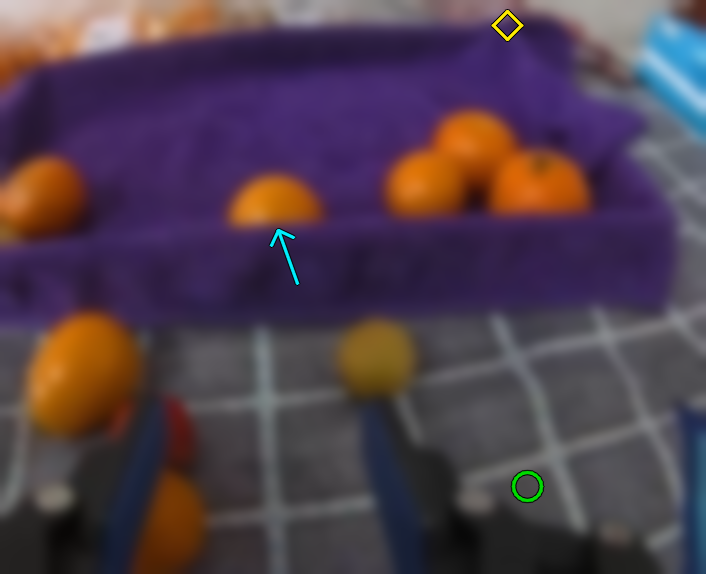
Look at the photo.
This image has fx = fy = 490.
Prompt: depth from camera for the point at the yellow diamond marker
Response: Depth: 11.6in.

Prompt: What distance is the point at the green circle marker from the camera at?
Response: I'd say 5.0in.

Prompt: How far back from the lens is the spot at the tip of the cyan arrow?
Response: Maybe 5.8in.

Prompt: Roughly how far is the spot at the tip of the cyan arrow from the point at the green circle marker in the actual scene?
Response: I get 4.2in.

